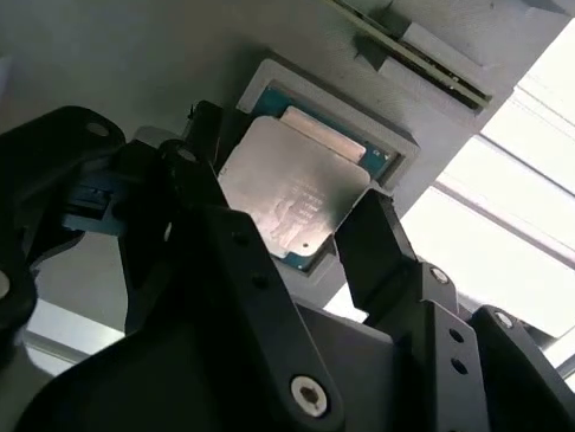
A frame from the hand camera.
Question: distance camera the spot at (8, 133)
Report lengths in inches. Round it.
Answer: 3 inches

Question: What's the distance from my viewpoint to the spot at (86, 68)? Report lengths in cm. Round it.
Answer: 14 centimetres

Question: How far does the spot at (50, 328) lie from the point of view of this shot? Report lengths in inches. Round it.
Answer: 8 inches

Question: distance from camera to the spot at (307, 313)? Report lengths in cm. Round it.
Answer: 9 centimetres

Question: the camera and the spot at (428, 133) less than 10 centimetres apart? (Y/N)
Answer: N

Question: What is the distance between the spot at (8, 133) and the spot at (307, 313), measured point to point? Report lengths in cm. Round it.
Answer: 7 centimetres

